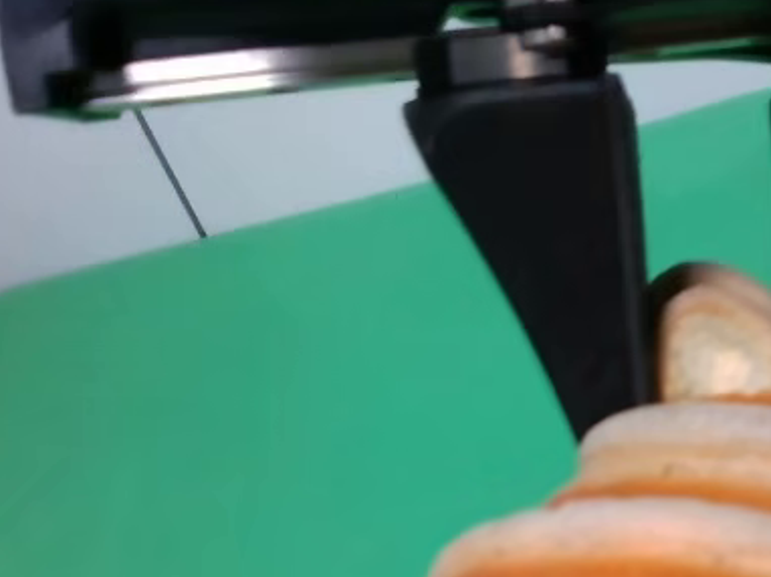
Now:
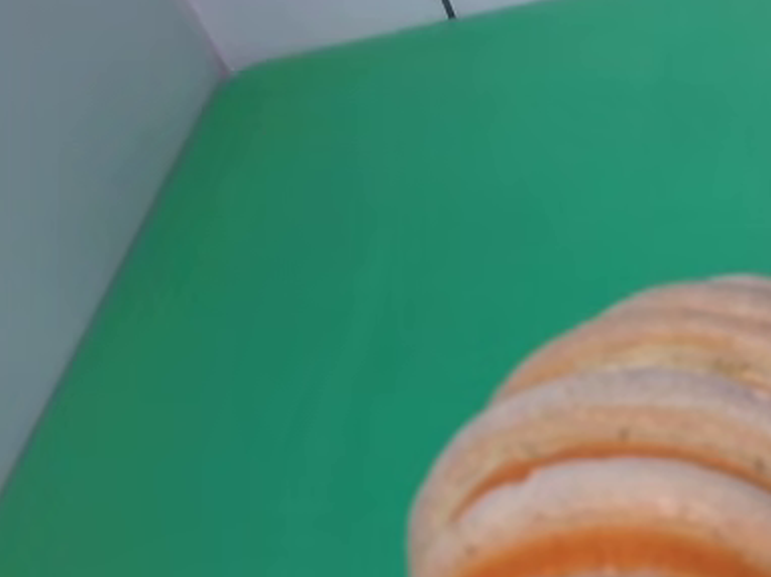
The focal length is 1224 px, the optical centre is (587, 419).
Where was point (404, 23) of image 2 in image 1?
[157, 244]
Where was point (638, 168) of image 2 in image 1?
[390, 363]
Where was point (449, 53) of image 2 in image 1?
[202, 269]
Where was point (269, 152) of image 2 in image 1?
[20, 377]
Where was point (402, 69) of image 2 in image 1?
[156, 287]
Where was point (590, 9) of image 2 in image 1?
[337, 221]
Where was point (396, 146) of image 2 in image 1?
[151, 361]
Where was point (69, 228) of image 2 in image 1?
out of view
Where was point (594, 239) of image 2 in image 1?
[350, 433]
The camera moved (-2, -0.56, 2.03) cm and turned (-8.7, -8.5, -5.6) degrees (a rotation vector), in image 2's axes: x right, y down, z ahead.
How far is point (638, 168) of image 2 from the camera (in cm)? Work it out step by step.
Match in image 1: (390, 363)
Lens distortion: small
With the camera's turn undone = (390, 363) rotated by (8.7, 8.5, 5.6) degrees = (587, 165)
Disparity in x = 587 − 638 = -51 px
Pixels from centre = 587 − 587 = 0 px
Depth = (focal length × move right − pixels from centre × move ahead) / disparity = (1224 × (-2) − 0 × 2.03) / (-51) = (-2448 − 0) / (-51) = -2448 / (-51) = 48.0 cm
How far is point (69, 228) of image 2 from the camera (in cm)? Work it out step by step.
Match in image 1: out of view, so can't triangulate
Estimated depth ≈ 54.0 cm
